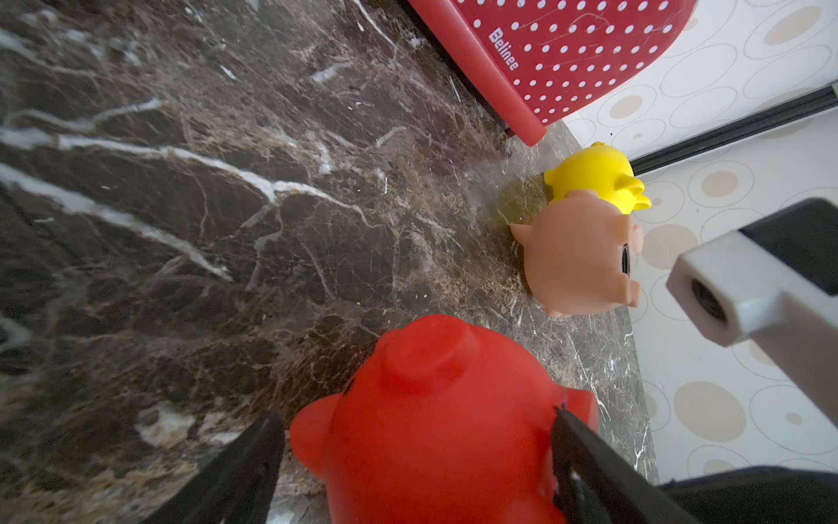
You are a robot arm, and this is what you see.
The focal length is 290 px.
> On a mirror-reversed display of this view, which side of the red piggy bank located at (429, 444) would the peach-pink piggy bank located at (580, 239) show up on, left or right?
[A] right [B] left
[B]
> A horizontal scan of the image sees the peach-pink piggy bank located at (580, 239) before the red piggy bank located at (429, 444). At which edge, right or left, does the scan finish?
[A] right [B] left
[B]
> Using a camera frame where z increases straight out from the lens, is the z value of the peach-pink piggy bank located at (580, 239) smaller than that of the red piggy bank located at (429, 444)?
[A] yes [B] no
[B]
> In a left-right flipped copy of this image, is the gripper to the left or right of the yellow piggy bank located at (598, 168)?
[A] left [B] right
[B]
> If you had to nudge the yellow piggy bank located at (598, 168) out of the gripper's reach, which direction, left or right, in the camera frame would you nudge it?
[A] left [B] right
[B]
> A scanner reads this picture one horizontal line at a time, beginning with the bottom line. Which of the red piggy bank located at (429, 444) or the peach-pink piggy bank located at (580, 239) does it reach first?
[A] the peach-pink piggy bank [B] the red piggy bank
[B]
